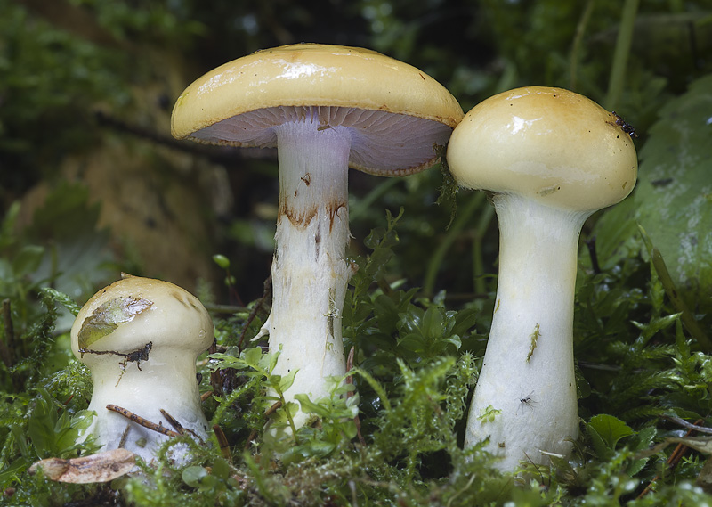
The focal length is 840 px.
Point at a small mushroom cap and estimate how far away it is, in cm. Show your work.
Position in the image: (326, 97)
Edges: (182, 94), (462, 116)
Apparent span = √((462 − 182)² + (116 − 94)²) = 281 px
Actual span ≈ 6.3 cm
Depth = focal length × actual span ÷ apparent span = 840 × 6.3 ÷ 281 = 18.8 cm
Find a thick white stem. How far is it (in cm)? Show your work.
Position in the image: (311, 257)
Edges: (300, 425), (313, 123)
Apparent span = √((313 − 300)² + (425 − 123)²) = 302 px
Actual span ≈ 7.6 cm
Depth = focal length × actual span ÷ apparent span = 840 × 7.6 ÷ 302 = 21.1 cm
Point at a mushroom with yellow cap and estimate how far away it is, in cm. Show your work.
Position in the image: (313, 169)
Edges: (300, 423), (327, 46)
Apparent span = √((327 − 300)² + (423 − 46)²) = 378 px
Actual span ≈ 9.3 cm
Depth = focal length × actual span ÷ apparent span = 840 × 9.3 ÷ 378 = 20.7 cm
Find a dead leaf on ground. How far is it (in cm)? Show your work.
Position in the image: (87, 467)
Edges: (28, 472), (134, 462)
Apparent span = √((134 − 28)² + (472 − 462)²) = 106 px
Actual span ≈ 2.3 cm
Depth = focal length × actual span ÷ apparent span = 840 × 2.3 ÷ 106 = 18.2 cm
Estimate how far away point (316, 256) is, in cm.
21.1
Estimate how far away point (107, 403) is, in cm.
19.6
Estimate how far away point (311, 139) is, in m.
0.212
